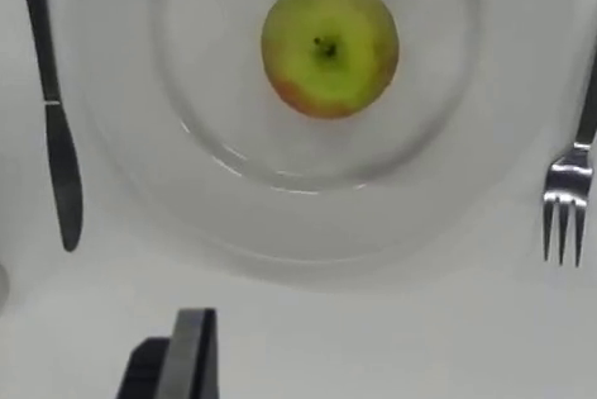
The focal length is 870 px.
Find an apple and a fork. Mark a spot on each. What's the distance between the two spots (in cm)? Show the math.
Apple: pixel (326, 27), depth ≈ 40.1 cm
Fork: pixel (569, 179), depth ≈ 48.2 cm
Gap across the image ≈ 15.4 cm
Depth gap = 48.2 − 40.1 = 8.1 cm
Straight-line distance = √(gap across the image² + depth gap²) = √(15.4² + 8.1²) = 17.4 cm
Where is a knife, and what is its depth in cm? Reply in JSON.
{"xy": [57, 134], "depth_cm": 50.2}
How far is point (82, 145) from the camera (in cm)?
50.2
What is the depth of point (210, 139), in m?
0.484
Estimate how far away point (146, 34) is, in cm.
46.6
